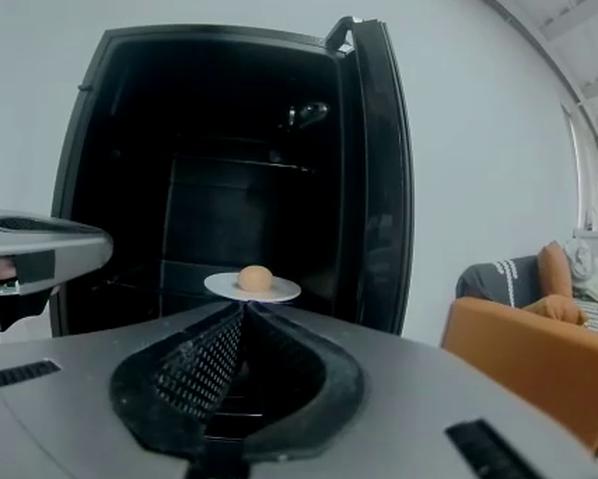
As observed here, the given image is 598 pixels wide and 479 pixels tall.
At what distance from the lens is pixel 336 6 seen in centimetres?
61.2

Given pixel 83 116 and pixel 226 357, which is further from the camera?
pixel 83 116

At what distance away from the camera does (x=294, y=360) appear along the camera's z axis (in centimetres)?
8.3

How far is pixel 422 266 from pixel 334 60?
26.27 inches

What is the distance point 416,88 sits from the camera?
0.703 meters

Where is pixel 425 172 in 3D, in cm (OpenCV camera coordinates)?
(44.7, -20.9, 69.4)

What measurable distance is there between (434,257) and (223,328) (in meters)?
0.798

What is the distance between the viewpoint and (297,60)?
0.238 metres

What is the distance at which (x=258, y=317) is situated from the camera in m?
0.102

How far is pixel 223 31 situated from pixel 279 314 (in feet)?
1.090

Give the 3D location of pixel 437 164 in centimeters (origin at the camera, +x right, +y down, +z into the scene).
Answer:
(52.1, -24.6, 71.4)

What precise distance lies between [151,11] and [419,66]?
1.145 meters

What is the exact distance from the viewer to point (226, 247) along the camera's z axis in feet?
1.583

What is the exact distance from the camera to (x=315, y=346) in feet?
0.250

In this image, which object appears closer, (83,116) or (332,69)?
(83,116)

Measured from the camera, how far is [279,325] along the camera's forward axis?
92 mm

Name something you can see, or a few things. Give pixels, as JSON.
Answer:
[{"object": "plate", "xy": [220, 285]}]
